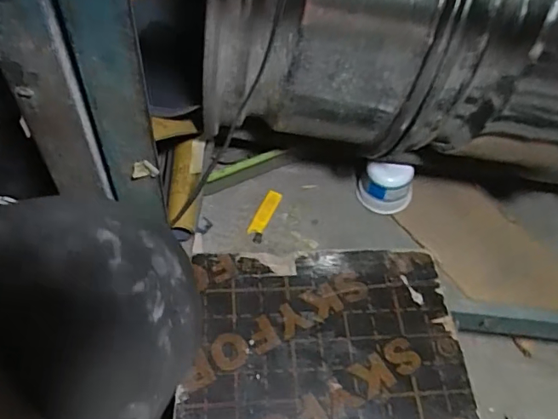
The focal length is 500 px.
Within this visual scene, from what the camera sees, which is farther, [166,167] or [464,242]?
[464,242]

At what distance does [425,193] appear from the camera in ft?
2.932

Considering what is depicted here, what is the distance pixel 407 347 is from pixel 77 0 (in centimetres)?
47.2

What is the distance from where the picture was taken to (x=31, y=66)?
0.328 meters

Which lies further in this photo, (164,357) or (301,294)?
(301,294)

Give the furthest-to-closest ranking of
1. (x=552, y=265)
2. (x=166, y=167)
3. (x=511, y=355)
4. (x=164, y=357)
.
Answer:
1. (x=552, y=265)
2. (x=511, y=355)
3. (x=166, y=167)
4. (x=164, y=357)

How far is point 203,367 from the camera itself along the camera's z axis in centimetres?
53.2

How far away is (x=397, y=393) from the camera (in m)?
0.535

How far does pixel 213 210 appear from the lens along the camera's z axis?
2.818 ft

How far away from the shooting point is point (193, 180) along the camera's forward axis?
64.4 cm

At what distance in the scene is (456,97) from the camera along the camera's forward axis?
21.56 inches

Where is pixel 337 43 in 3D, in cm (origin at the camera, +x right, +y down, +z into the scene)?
(5.7, -16.2, 49.4)

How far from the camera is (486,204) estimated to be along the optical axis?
0.913 m

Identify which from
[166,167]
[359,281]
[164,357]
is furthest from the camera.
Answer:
[166,167]

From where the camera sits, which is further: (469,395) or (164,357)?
(469,395)

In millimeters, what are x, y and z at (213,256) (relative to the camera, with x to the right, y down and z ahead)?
(-80, 58, 610)

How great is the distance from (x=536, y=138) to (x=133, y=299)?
544 mm

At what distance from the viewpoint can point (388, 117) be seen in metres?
0.579

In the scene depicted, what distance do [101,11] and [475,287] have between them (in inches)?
27.98

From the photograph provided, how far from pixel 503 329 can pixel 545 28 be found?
0.358 m

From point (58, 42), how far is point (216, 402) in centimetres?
37.1

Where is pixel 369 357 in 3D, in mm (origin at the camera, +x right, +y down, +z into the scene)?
(100, 164, 557)
